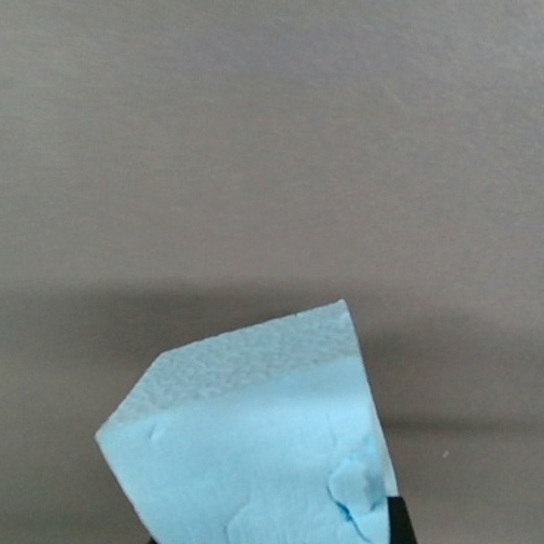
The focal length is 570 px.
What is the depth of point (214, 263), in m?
0.229
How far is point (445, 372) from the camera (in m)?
0.231
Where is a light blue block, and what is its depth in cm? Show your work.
Position in the image: (243, 447)
Edges: (142, 519), (386, 451)
Span in pixels = √((386 − 142)² + (519 − 451)²) = 253 px
Real span ≈ 5.4 cm
Distance from the camera = focal length × real span / span in pixels = 570 × 5.4 / 253 = 12.2 cm
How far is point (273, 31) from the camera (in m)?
0.205
